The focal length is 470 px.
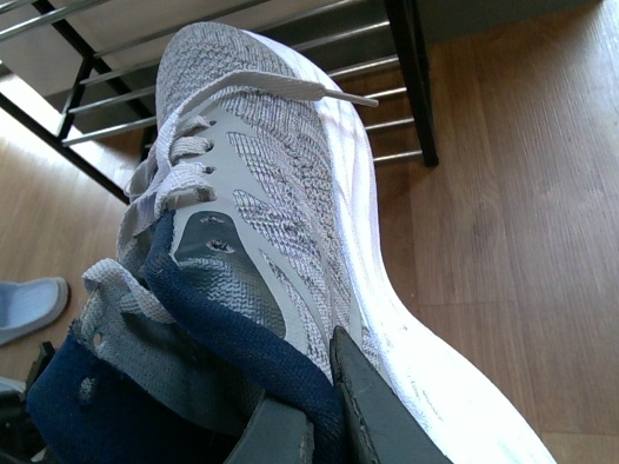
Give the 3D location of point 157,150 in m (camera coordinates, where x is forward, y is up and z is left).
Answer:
(0.144, 0.025, 0.048)

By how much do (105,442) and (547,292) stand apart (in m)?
0.563

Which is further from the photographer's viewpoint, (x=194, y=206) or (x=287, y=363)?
(x=194, y=206)

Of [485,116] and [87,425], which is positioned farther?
[485,116]

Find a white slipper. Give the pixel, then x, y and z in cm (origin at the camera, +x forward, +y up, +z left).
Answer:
(14,304), at (82.7, -13.3, 54.3)

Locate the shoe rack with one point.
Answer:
(401, 55)

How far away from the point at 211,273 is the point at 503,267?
0.567m

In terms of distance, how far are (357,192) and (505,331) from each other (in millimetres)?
448

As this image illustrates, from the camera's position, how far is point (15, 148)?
113.2 cm

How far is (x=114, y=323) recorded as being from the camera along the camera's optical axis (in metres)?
0.113

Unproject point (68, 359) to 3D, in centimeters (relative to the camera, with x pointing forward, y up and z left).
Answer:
(11.4, -3.2, 6.1)

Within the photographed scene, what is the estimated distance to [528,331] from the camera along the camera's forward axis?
553 mm

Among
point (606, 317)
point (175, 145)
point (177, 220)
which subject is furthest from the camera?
point (606, 317)

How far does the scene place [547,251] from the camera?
585 millimetres

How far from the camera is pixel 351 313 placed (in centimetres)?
13.4

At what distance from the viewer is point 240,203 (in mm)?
119

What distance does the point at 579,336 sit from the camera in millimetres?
536

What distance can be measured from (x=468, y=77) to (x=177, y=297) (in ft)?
2.449

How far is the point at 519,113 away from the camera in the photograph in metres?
0.677
